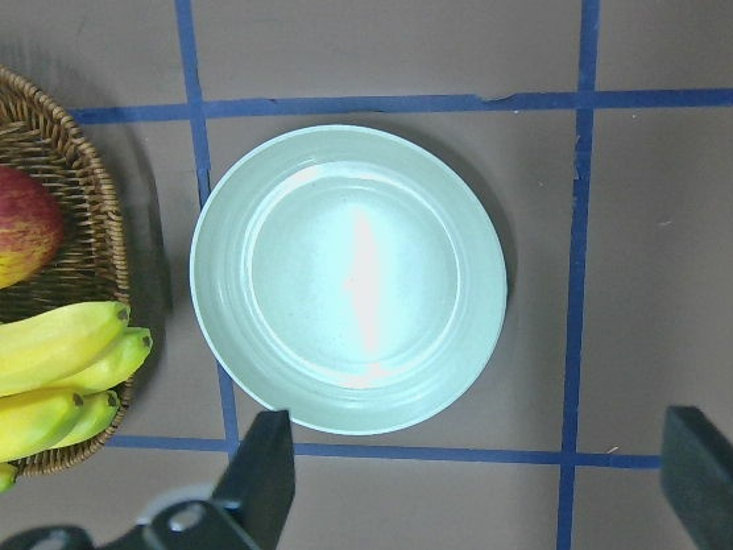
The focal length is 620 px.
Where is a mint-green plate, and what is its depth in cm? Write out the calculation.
Position in the image: (350, 275)
Opposite edges: (205, 208), (491, 351)
Size in pixels = sqrt((491 - 205)**2 + (351 - 208)**2) = 320 px
Physical size ~ 19.7 cm
Depth = focal length * physical size / size in pixels = 620 * 19.7 / 320 = 38.2 cm
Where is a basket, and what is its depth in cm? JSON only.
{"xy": [42, 143], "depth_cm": 39.3}
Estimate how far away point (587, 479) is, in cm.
42.8
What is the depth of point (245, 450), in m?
0.123
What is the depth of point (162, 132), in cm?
39.3
